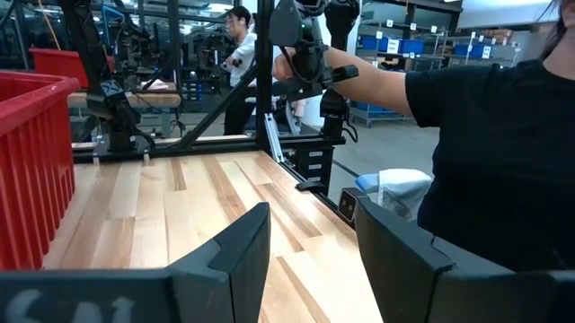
In the real scene, the black shirt seen at (503,152) and the surface at (194,155) are separated by 26.5 inches, point to point.
The surface at (313,83) lies at a distance from the surface at (473,280) of about 18.6 inches.
The camera is separated from the surface at (74,298) by 1.4 inches.
